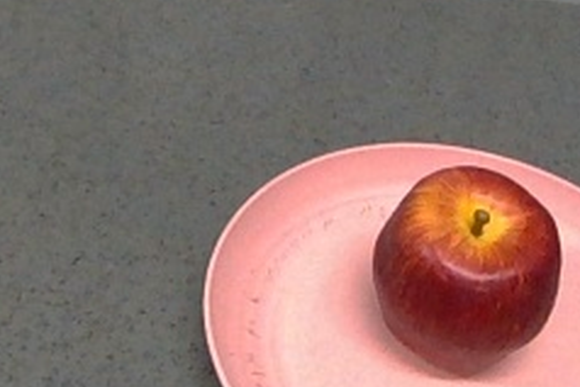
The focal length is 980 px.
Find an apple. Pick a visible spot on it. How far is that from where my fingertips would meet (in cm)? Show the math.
Where the fingertips would meet: pixel (303, 233), depth: about 10.2 cm
Apple: pixel (469, 242), depth: about 39.8 cm
Forward = object depth - fingertip depth = 39.8 - 10.2 = 29.6 cm
Right of the fingertips: about 9.8 cm
Down from the fingertips: about 5.7 cm
Distance = sqrt(forward^2 + right^2 + down^2) = sqrt(29.6^2 + 9.8^2 + 5.7^2) = 31.7 cm
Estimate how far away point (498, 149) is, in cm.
57.3
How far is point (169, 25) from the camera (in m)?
0.669
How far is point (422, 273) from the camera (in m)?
0.396
